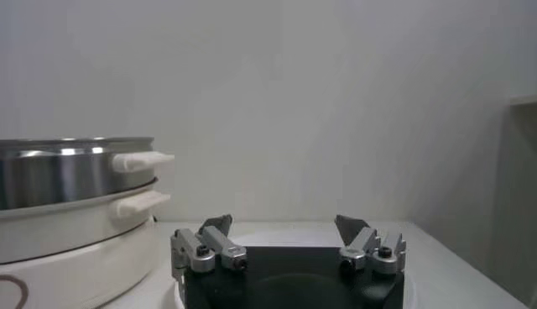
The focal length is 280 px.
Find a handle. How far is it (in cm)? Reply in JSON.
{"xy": [131, 162], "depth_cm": 35.8}
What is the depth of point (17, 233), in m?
0.296
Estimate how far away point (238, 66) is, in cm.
67.4
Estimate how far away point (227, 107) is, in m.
0.686
